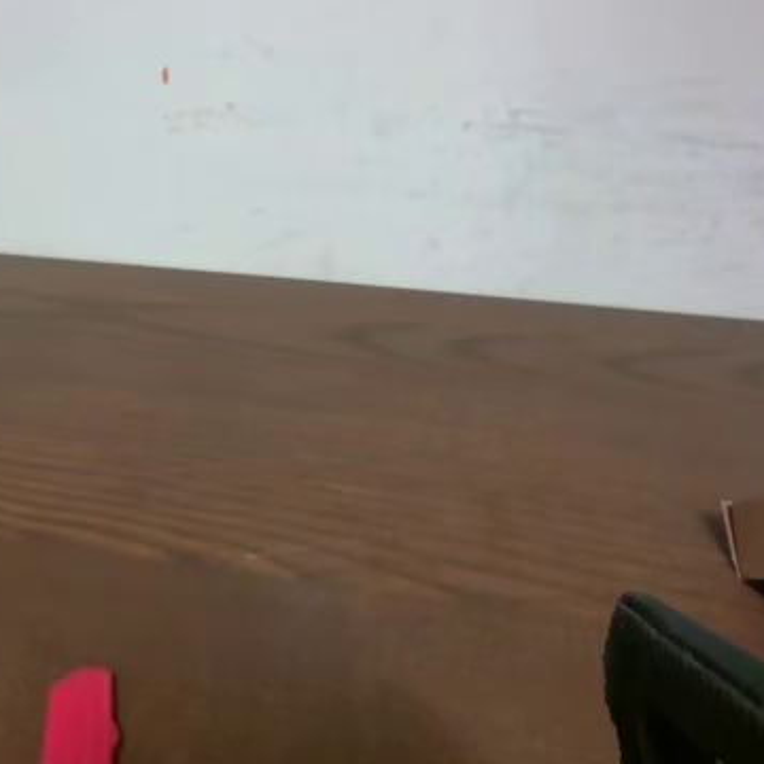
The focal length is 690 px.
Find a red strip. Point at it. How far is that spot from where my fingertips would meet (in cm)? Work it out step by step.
Where the fingertips would meet: at (273, 627), depth ≈ 9.5 cm
Red strip: at (83, 731), depth ≈ 24.8 cm
Forward = object depth - fingertip depth = 24.8 - 9.5 = 15.3 cm
Right of the fingertips ≈ -7.0 cm
Down from the fingertips ≈ 9.2 cm
Distance = √(forward² + right² + down²) = √(15.3² + (-7.0)² + 9.2²) = 19.2 cm
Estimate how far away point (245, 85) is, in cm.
54.7
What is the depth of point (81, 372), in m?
0.479
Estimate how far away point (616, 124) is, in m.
0.512
